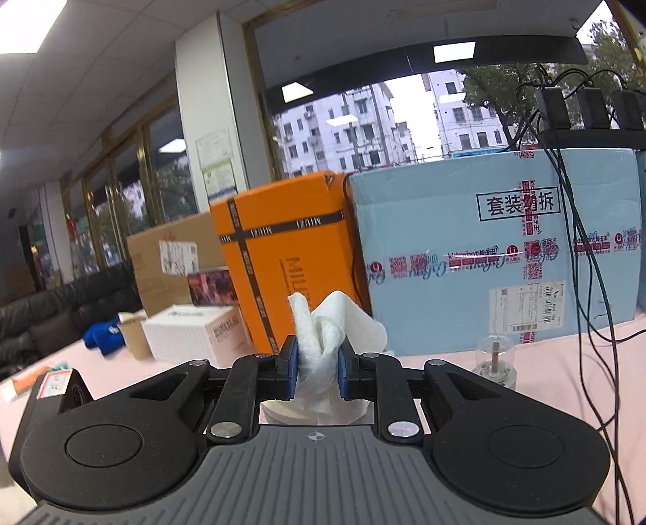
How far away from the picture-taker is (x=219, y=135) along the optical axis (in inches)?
76.16

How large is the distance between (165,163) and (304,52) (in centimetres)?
213.9

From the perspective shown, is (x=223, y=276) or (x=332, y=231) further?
(x=223, y=276)

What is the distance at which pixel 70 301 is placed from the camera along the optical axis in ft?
5.33

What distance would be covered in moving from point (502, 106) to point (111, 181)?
5099 mm

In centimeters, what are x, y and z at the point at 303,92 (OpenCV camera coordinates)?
(-14.0, -231.5, 346.2)

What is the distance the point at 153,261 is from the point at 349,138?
131.88 inches

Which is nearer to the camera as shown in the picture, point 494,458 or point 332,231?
point 494,458

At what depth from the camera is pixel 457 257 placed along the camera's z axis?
1.280ft

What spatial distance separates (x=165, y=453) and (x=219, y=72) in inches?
93.85

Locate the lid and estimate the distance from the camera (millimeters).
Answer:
[291,410], 123 millimeters

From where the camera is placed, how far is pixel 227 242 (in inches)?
19.13

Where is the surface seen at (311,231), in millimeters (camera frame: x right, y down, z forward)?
(-3, -54, 428)

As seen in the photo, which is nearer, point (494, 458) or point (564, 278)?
point (494, 458)

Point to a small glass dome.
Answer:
[495,362]

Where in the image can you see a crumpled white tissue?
(323, 335)

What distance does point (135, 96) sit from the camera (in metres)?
2.52

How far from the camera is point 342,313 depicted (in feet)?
0.45

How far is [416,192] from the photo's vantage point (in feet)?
1.27

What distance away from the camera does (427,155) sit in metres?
3.27
